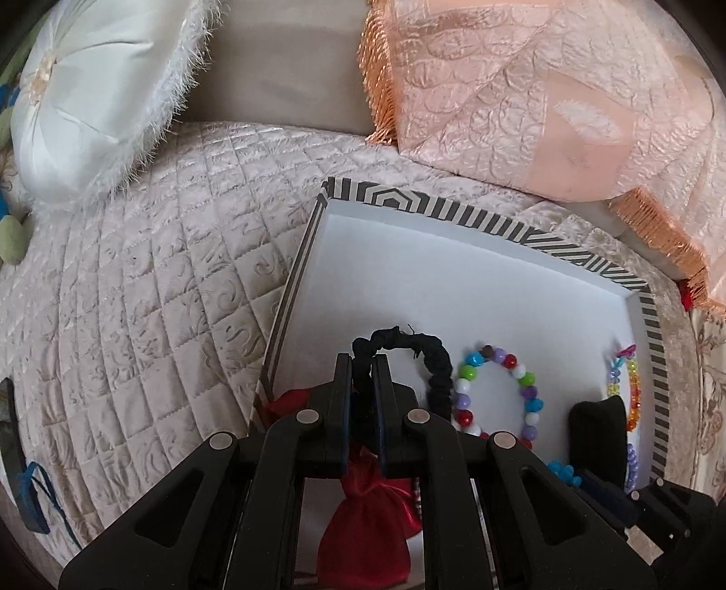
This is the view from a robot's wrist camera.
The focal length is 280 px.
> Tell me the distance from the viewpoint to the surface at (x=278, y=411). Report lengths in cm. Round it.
11
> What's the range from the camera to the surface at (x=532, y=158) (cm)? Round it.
20
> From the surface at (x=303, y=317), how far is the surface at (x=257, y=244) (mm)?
69
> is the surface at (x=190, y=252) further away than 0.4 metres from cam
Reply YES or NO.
NO.
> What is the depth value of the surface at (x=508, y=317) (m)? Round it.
0.17
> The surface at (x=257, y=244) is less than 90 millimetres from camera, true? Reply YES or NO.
NO.
